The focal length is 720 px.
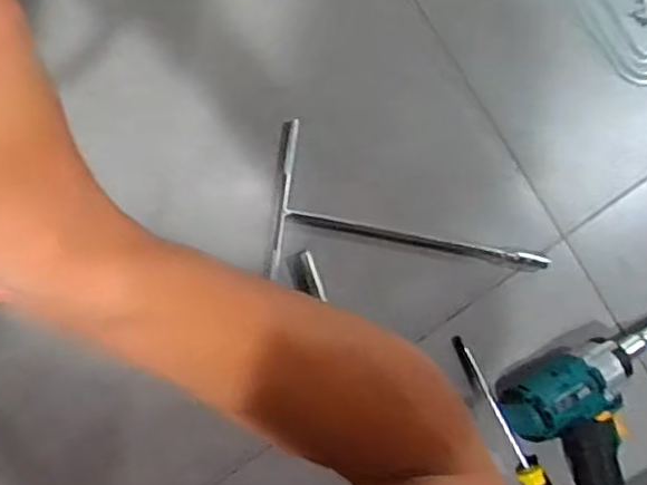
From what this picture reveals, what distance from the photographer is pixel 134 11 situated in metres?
0.688

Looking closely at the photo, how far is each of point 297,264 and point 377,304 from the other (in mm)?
87

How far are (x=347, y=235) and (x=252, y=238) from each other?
91 mm

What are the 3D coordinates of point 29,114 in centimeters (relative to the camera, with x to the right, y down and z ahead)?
(-7.4, -3.2, 17.7)

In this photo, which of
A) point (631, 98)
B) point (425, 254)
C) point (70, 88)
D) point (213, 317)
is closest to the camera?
point (213, 317)

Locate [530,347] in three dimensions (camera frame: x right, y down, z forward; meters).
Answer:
(0.207, 0.108, 0.750)

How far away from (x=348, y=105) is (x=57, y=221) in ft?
1.842

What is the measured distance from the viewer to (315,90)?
2.349 feet

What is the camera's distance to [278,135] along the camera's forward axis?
69.8cm

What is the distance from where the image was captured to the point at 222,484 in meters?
0.661

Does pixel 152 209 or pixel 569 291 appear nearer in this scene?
pixel 152 209

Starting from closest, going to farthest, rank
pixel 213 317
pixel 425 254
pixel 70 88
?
pixel 213 317 → pixel 70 88 → pixel 425 254

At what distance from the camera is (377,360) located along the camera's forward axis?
0.961 ft

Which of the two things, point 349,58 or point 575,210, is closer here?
point 349,58

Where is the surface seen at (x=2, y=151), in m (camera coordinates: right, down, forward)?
(-0.079, -0.023, 0.171)

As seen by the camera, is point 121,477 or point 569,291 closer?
point 121,477

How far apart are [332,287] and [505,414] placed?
212 mm

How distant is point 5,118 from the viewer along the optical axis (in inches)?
6.76

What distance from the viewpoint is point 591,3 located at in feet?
2.742

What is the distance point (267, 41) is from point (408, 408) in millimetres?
503

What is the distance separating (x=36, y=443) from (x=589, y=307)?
1.845 feet

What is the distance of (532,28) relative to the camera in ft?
2.802

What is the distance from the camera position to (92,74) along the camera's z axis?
628 mm
